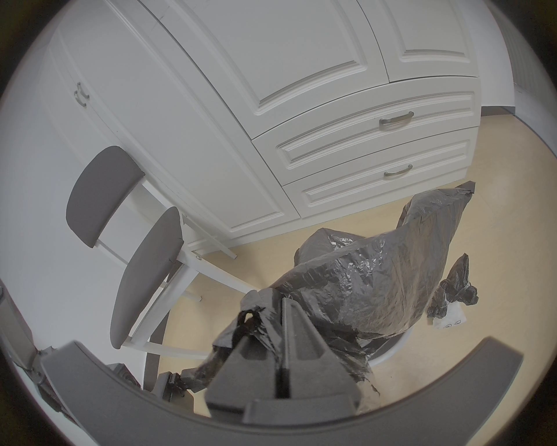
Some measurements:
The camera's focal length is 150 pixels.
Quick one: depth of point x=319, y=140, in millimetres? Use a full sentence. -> The distance between the lens and point x=319, y=140 is 372 millimetres.
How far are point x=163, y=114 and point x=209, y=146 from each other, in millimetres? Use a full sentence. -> A straight line from point x=163, y=114 to point x=209, y=146 would be 173 millimetres long.
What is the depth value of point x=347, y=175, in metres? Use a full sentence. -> Measured from the camera, point x=347, y=175 is 0.455 metres away.
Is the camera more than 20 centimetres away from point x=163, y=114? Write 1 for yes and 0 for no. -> 1
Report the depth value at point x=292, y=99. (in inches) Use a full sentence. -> Point x=292, y=99 lies at roughly 11.7 inches from the camera.
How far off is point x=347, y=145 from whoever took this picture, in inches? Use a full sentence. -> Point x=347, y=145 sits 14.8 inches from the camera.
